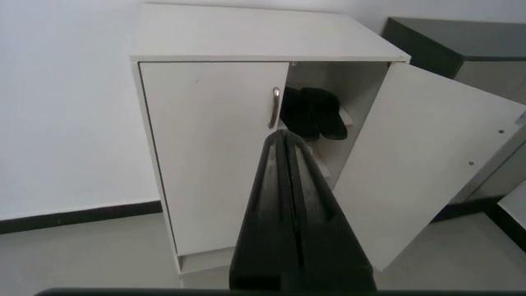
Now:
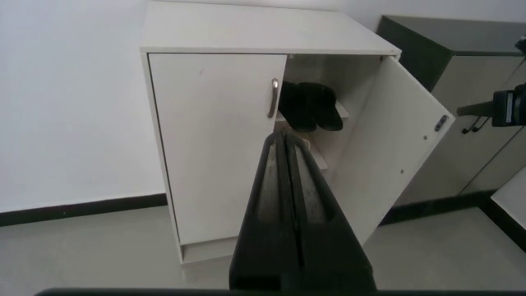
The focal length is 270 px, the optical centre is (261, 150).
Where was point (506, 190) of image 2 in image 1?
[514, 195]
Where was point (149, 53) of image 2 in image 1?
[140, 62]
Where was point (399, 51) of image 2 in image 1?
[409, 57]
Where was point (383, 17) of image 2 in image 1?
[389, 19]
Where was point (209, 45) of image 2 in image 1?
[206, 53]
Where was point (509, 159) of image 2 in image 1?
[518, 165]
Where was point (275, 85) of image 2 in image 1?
[277, 93]
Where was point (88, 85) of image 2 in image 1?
[81, 91]
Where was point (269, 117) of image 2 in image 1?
[270, 127]
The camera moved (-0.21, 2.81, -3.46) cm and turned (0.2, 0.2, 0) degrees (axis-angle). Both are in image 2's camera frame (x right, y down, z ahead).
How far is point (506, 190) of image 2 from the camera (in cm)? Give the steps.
In image 1: (514, 195)
Lens distortion: small
Corrected for the turn = (514, 195) rotated by (-0.2, -0.2, 0) degrees = (512, 196)
Disparity in x = 512 - 506 = 6 px, too small to triangulate
Estimated depth ≈ 138.8 cm
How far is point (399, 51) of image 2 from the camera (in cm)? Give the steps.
In image 1: (409, 57)
Lens distortion: small
Corrected for the turn = (409, 57) rotated by (-0.2, -0.2, 0) degrees = (408, 58)
Disparity in x = 408 - 399 = 9 px, too small to triangulate
Estimated depth ≈ 62.0 cm
